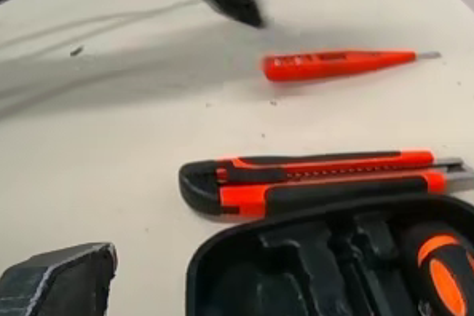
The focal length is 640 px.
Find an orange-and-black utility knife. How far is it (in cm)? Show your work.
Location: (259, 185)
Endpoints: (181, 192), (471, 171)
Span in the image = sqrt((471 - 181)**2 + (192 - 171)**2) = 291 px
Actual span ~ 15.3 cm
Distance = focal length * actual span / span in the image = 640 * 15.3 / 291 = 33.6 cm
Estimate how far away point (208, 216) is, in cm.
32.6
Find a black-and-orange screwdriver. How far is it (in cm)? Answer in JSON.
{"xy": [450, 280], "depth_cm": 26.3}
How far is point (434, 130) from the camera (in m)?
0.37
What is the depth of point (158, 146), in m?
0.36
